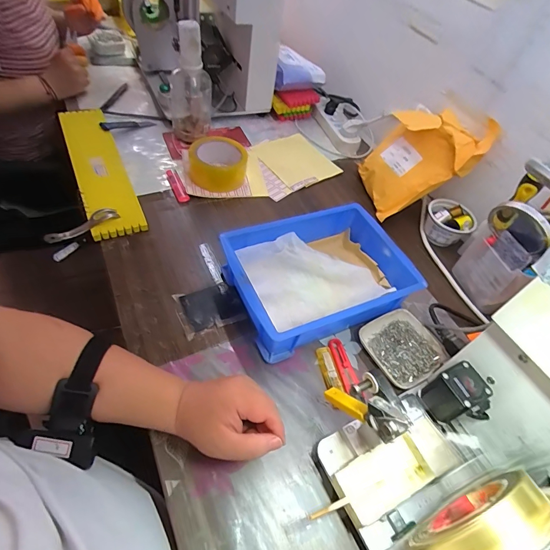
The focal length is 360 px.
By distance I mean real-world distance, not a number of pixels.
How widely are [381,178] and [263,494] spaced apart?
555mm

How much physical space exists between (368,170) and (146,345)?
0.519 m

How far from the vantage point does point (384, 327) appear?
20.36 inches

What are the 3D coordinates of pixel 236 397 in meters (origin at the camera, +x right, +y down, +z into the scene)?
(-0.037, 0.117, 0.347)

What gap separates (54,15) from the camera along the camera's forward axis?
3.281 ft

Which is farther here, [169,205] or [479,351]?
[169,205]

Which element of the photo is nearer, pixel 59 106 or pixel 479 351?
pixel 479 351

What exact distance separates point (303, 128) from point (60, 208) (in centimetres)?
63.6

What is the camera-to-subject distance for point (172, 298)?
51.3 cm

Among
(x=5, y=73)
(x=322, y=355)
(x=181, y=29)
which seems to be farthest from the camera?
(x=5, y=73)

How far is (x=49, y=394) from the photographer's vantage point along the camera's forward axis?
0.344m

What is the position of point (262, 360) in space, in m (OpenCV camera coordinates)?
(-0.016, 0.111, 0.469)

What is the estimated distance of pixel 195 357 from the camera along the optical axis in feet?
1.511

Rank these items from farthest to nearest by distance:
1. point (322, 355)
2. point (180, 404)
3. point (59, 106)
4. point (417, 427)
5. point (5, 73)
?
point (59, 106), point (5, 73), point (322, 355), point (417, 427), point (180, 404)

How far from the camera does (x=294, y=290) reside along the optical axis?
0.524 m

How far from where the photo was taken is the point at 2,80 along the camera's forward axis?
709mm

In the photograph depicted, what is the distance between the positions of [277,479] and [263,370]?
12.4 cm

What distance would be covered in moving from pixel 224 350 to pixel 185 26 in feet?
1.747

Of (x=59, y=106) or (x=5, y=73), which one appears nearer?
(x=5, y=73)

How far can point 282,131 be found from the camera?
86.6cm

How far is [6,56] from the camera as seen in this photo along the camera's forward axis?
707mm

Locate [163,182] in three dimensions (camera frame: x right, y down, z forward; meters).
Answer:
(-0.205, -0.170, 0.671)

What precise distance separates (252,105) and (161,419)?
0.710 metres
